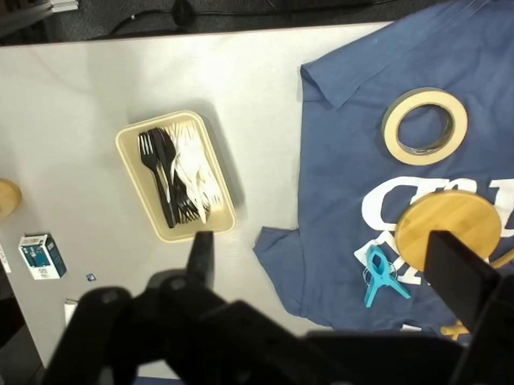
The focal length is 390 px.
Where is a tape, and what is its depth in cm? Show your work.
Pixel: (422, 97)
Edges: (424, 87), (424, 164)
Size in pixels = 164 - 87 = 77 px
Actual size ≈ 11.8 cm
Distance from the camera = focal length * actual size / size in pixels = 390 * 11.8 / 77 = 59.8 cm
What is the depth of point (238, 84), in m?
0.616
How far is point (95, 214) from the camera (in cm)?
76.8
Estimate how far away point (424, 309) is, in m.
0.743
